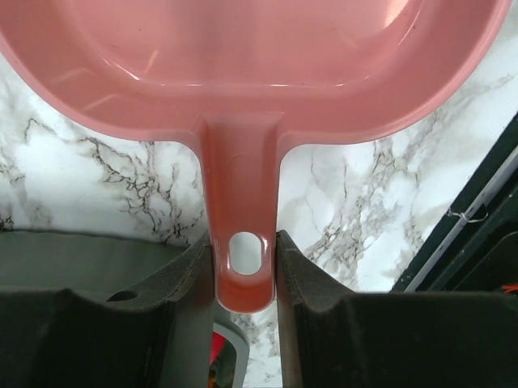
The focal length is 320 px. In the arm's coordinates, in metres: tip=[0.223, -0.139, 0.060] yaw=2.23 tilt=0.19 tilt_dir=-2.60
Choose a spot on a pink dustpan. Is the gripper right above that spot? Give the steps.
Pink dustpan: at (244, 81)
Where the gripper would land: (247, 237)
Gap right in the image ≈ 0.001 m
Gap up in the image ≈ 0.068 m
Image right, in the arm's axes = (cos(yaw), sin(yaw)) = (cos(2.23), sin(2.23)) = (-0.612, 0.790)
Image up, in the arm's axes = (-sin(yaw), cos(yaw)) = (-0.790, -0.612)
Move = gap right · image right + gap up · image up = 0.001 · (-0.612, 0.790) + 0.068 · (-0.790, -0.612) = (-0.054, -0.041) m
New position = tip + move = (0.223, -0.139) + (-0.054, -0.041) = (0.169, -0.180) m
Distance to move = √((-0.054)² + (-0.041)²) = 0.068 m
Lined up (within 0.02 m)? 0.068 ≥ 0.02, so no
